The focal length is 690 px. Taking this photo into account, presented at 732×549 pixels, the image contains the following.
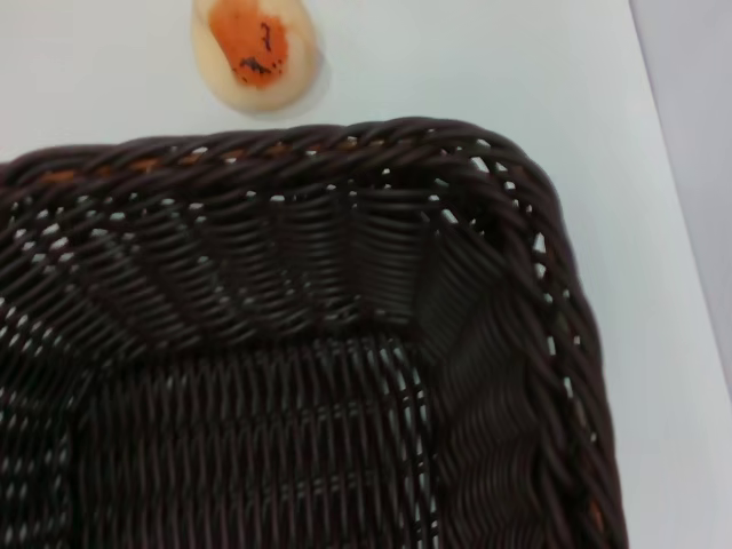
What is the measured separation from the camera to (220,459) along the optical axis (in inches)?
12.86

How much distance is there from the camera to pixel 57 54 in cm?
34.8

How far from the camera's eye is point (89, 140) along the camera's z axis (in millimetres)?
340

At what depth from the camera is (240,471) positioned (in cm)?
32.5

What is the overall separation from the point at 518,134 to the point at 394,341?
12.7cm

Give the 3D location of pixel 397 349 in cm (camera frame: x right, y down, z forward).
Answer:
(1.2, 3.7, 34.4)

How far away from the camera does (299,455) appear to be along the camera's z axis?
0.329 metres

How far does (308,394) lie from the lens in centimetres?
33.8

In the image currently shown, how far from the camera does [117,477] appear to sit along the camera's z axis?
32.5 cm

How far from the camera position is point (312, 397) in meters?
0.338

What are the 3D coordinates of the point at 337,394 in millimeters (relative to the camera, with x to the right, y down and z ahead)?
(-17, 58, 338)

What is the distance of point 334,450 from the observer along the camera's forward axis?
0.332 meters

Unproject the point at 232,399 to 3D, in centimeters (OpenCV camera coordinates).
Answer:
(-6.8, 6.0, 33.6)
